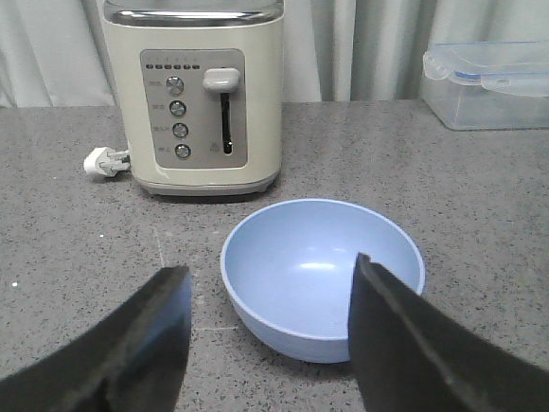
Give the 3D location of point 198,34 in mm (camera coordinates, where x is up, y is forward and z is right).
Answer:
(132, 353, -59)

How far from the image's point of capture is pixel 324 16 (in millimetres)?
607

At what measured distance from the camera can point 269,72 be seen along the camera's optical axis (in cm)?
38.4

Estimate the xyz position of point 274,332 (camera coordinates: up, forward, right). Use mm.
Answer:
(-72, 268, 0)

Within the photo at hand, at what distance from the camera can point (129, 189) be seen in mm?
475

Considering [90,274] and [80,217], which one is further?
[80,217]

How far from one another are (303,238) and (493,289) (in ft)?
0.49

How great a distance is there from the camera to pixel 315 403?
288mm

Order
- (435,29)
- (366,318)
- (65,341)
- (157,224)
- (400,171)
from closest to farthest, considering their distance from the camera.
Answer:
(366,318)
(65,341)
(157,224)
(400,171)
(435,29)

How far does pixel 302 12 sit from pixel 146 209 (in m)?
0.33

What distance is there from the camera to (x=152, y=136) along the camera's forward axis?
1.328 feet

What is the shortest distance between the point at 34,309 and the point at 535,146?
542mm

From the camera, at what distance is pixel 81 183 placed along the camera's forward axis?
0.48m

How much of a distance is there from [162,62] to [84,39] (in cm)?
30.1

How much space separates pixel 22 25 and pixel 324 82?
0.41 m

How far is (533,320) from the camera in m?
0.34

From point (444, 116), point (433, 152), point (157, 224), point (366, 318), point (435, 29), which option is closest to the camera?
point (366, 318)

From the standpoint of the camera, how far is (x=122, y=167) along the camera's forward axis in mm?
484

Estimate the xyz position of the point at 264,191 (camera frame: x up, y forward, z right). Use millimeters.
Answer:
(15, 472, -10)

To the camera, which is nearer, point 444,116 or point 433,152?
point 433,152

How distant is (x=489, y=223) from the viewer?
1.414ft

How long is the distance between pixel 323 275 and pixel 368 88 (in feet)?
1.32
